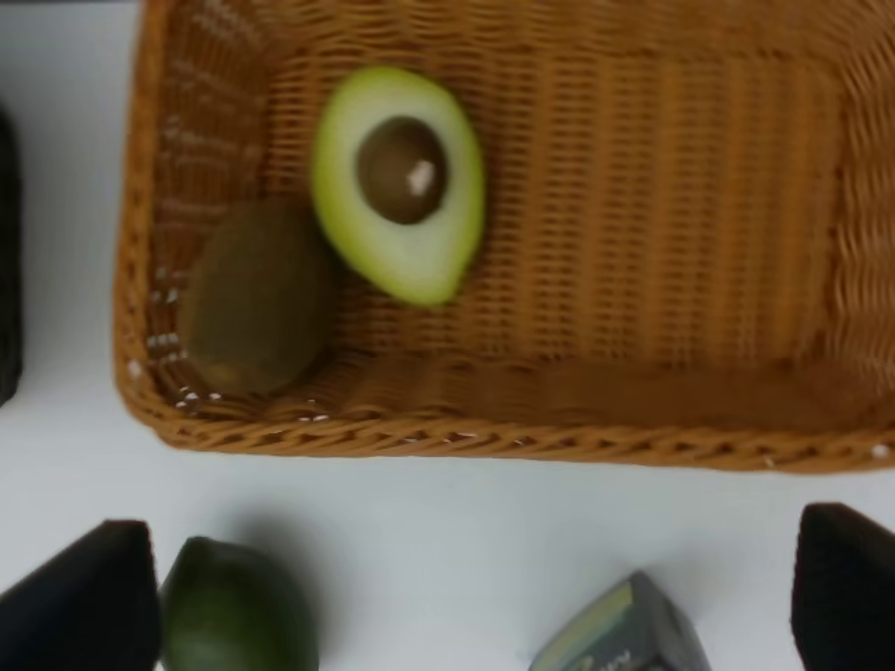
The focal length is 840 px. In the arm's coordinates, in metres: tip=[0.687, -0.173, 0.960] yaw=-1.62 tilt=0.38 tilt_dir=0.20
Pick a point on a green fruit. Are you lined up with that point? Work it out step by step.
Green fruit: pixel (235, 617)
Where the gripper would land: (507, 426)
Offset right in the image ~ -0.098 m
Offset up in the image ~ -0.070 m
Image right, in the arm's axes = (cos(yaw), sin(yaw)) = (cos(-1.62), sin(-1.62)) = (-0.049, -0.999)
Image up, in the arm's axes = (-sin(yaw), cos(yaw)) = (0.999, -0.049)
Move = offset right * image right + offset up * image up = -0.098 * (-0.049, -0.999) + (-0.070) * (0.999, -0.049) = (-0.065, 0.101) m
New position = tip + move = (0.687, -0.173) + (-0.065, 0.101) = (0.622, -0.072) m
Length of the move = sqrt((-0.065)**2 + 0.101**2) = 0.120 m
Lined up (within 0.02 m)? 0.120 >= 0.02, so no
